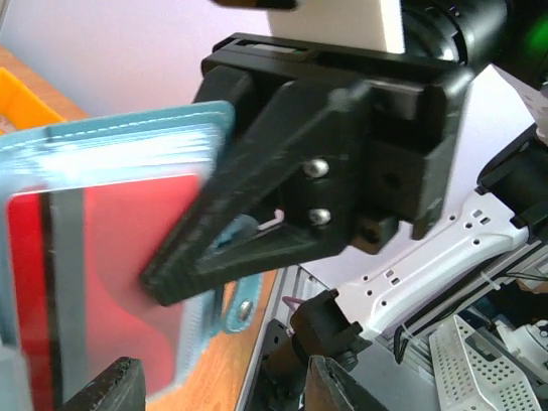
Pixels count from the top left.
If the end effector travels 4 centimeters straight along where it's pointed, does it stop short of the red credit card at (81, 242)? No
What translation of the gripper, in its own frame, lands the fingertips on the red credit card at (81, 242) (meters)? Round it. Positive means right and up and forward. -0.04, 0.03, 0.02
